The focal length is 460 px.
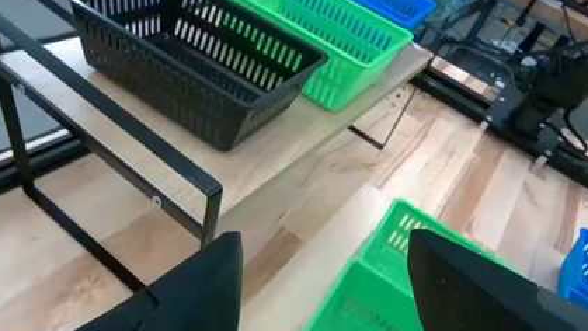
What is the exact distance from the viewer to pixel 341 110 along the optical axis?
1.303ft

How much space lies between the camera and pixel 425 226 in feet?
1.54

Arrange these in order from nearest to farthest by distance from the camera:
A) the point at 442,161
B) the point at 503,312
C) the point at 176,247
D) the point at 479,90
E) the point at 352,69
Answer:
the point at 503,312, the point at 352,69, the point at 176,247, the point at 442,161, the point at 479,90

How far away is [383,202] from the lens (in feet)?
1.82

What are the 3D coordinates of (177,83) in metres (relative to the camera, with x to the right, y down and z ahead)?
(-0.073, -0.051, 0.283)

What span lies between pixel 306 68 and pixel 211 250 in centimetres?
23.9

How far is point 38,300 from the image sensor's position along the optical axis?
339 mm

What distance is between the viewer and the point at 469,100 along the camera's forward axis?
2.663 ft

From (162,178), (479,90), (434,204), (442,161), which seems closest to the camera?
(162,178)

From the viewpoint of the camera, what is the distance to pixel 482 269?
0.08 meters

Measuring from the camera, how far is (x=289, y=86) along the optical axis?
1.003 feet

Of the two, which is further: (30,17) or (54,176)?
(30,17)

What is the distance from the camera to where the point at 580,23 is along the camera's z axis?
169.4cm

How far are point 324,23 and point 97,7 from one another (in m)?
0.21

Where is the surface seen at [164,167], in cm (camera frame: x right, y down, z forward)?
(-7.9, 0.1, 27.7)

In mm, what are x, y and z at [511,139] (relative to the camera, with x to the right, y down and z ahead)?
(361, -43, 762)

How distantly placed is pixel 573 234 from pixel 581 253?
0.13m

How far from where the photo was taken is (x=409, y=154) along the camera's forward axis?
0.65m

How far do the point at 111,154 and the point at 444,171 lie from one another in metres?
0.49

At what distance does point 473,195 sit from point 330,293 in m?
0.35

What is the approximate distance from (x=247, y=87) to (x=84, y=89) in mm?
133

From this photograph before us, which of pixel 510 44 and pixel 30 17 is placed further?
pixel 510 44
